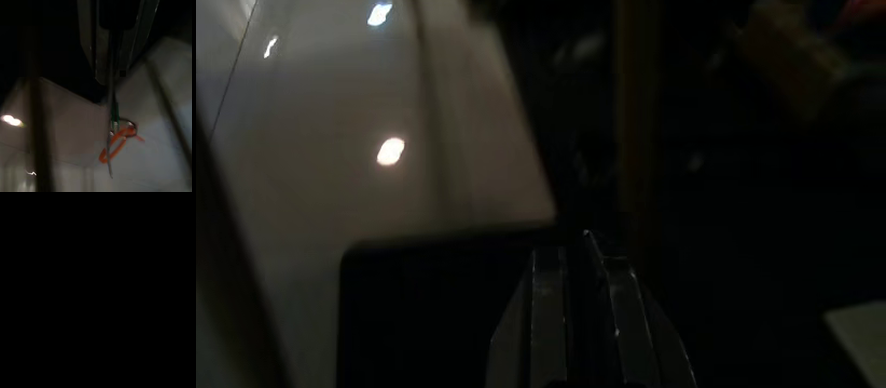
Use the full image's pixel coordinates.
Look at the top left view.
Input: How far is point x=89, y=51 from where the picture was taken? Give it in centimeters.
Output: 7.9
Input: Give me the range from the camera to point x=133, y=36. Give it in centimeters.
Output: 6.9
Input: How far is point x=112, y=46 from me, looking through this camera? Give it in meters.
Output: 0.071
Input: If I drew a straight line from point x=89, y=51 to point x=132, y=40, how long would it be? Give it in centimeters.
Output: 2.2
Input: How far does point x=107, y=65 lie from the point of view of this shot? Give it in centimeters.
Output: 8.2
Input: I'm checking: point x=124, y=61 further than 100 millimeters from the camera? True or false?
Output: False.
